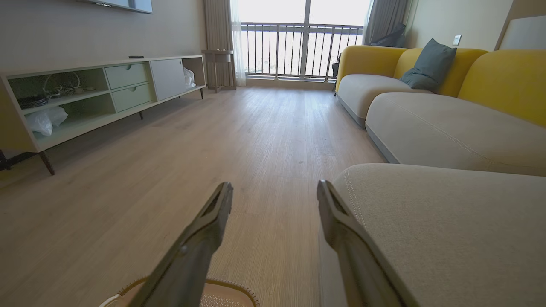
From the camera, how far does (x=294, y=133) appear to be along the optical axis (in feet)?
5.394

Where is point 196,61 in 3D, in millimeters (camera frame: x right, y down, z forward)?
(-877, -1063, 2417)

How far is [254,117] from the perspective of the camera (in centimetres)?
199.2

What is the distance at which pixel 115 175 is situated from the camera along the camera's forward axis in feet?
3.556

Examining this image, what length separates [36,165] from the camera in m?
1.153

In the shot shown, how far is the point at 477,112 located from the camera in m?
0.917

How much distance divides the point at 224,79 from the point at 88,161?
2343mm

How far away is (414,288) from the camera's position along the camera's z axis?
0.801 ft

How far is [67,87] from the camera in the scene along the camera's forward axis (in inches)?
47.21

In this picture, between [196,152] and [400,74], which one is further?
[400,74]

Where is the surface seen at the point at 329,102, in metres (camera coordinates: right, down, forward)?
(0.682, -0.631, 2.596)

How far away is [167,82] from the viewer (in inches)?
74.12

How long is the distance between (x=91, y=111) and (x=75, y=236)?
1047mm

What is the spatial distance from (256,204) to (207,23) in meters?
3.056

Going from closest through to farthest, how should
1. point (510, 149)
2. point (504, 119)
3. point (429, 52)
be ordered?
point (510, 149)
point (504, 119)
point (429, 52)

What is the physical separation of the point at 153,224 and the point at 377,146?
51.76 inches

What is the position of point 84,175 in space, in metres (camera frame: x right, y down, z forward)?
(-0.982, 0.110, 1.072)

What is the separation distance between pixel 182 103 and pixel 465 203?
8.442 ft

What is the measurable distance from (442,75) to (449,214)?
1.616 meters

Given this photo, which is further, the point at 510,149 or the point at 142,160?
the point at 142,160

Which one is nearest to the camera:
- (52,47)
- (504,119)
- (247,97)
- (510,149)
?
(510,149)

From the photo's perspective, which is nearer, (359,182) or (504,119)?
(359,182)

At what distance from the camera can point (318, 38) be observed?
10.458 ft
